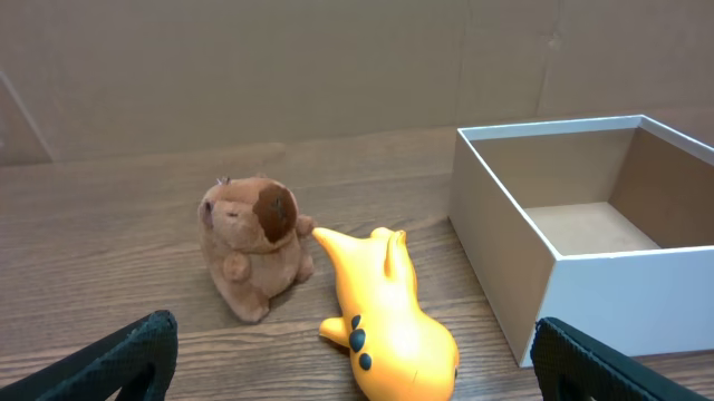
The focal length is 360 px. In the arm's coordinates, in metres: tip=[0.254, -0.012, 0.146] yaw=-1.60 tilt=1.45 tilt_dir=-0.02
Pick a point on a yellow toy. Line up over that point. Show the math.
Yellow toy: pixel (399, 343)
Where the gripper would land: below the image
Error right in the image: about 0.019 m
Error up in the image: about 0.064 m
Image right, in the arm's axes = (cos(yaw), sin(yaw)) = (cos(-1.60), sin(-1.60)) = (-0.029, -1.000)
Image up, in the arm's axes = (-sin(yaw), cos(yaw)) = (1.000, -0.029)
Move = error right * image right + error up * image up = 0.019 * (-0.029, -1.000) + 0.064 * (1.000, -0.029) = (0.063, -0.021) m
Target = tip + move = (0.254, -0.012) + (0.063, -0.021) = (0.317, -0.033) m
Distance to move = sqrt(0.063^2 + (-0.021)^2) = 0.066 m
Lined up before the move (within 0.02 m)? 0.066 >= 0.02, so no
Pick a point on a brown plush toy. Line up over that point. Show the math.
Brown plush toy: pixel (253, 224)
Where the gripper would land: below the image
Error right in the image: about -0.077 m
Error up in the image: about 0.145 m
Image right, in the arm's axes = (cos(yaw), sin(yaw)) = (cos(-1.60), sin(-1.60)) = (-0.029, -1.000)
Image up, in the arm's axes = (-sin(yaw), cos(yaw)) = (1.000, -0.029)
Move = error right * image right + error up * image up = -0.077 * (-0.029, -1.000) + 0.145 * (1.000, -0.029) = (0.147, 0.073) m
Target = tip + move = (0.254, -0.012) + (0.147, 0.073) = (0.401, 0.061) m
Distance to move = sqrt(0.147^2 + 0.073^2) = 0.164 m
Lined up before the move (within 0.02 m)? 0.164 >= 0.02, so no
